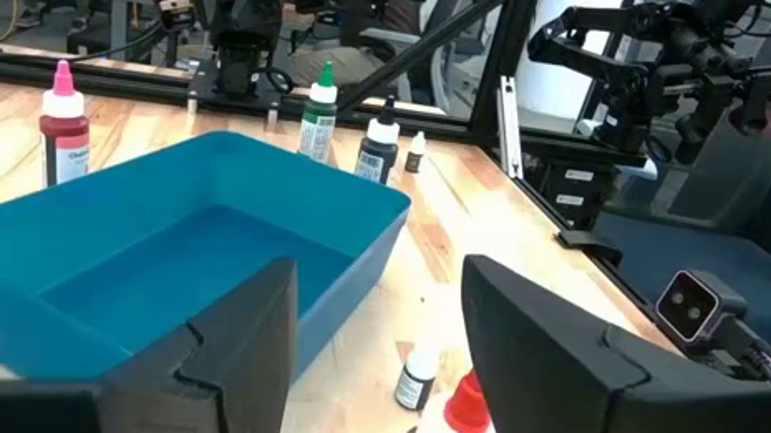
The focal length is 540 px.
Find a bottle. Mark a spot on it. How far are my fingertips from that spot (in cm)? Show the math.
Where the fingertips would meet: pixel (385, 283), depth ~ 11.0 cm
Bottle: pixel (63, 123), depth ~ 37.5 cm
Ahead = object depth - fingertip depth = 37.5 - 11.0 = 26.5 cm
Right of the fingertips ~ -20.1 cm
Down from the fingertips ~ -6.5 cm
Straight-line distance = sqrt(ahead**2 + right**2 + down**2) = sqrt(26.5**2 + (-20.1)**2 + (-6.5)**2) = 33.9 cm
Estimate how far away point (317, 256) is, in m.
0.44
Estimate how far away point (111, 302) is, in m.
0.35
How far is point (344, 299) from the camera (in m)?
0.33
